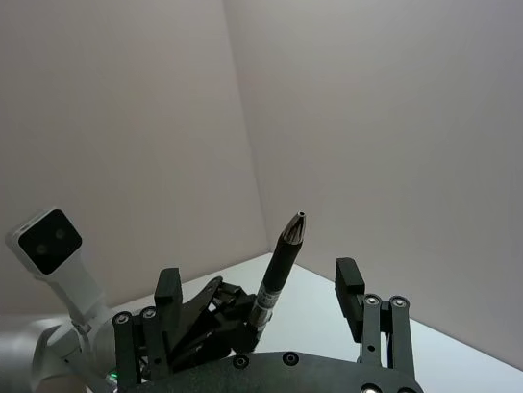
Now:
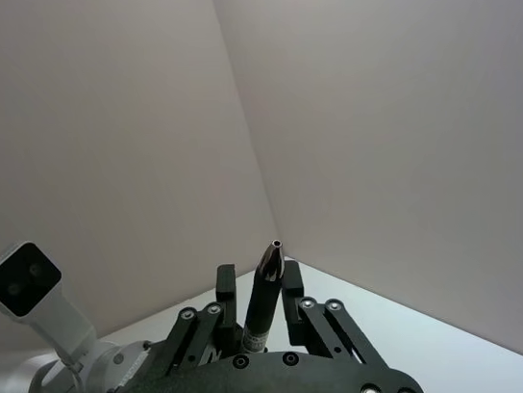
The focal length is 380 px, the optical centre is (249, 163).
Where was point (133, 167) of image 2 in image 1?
[134, 154]
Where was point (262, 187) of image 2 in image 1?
[257, 184]
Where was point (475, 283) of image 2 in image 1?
[451, 287]
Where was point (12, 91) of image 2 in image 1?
[24, 70]
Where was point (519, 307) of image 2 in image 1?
[488, 311]
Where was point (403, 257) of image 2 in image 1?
[386, 260]
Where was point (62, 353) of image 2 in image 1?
[74, 314]
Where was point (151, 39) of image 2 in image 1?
[163, 31]
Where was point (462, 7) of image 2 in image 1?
[461, 32]
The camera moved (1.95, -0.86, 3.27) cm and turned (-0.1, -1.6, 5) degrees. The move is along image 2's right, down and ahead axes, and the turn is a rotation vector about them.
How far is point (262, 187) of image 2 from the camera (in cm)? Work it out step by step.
In image 1: (257, 184)
Lens distortion: small
With the camera's turn undone = (257, 184) rotated by (0.1, 1.6, -5) degrees = (269, 182)
Shift in x = 269 − 262 = 7 px, too small to triangulate
Estimated depth ≈ 98.7 cm
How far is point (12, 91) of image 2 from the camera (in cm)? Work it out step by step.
In image 1: (24, 70)
Lens distortion: small
With the camera's turn undone = (24, 70) rotated by (0.1, 1.6, -5) degrees = (31, 90)
Shift in x = 31 − 12 = 19 px
Pixels from centre = 31 − 249 = -218 px
Depth = (focal length × move right − pixels from centre × move ahead) / shift = (380 × 1.95 − (-218) × 3.27) / 19 = (741 − (-712.86)) / 19 = 1453.86 / 19 = 76.5 cm
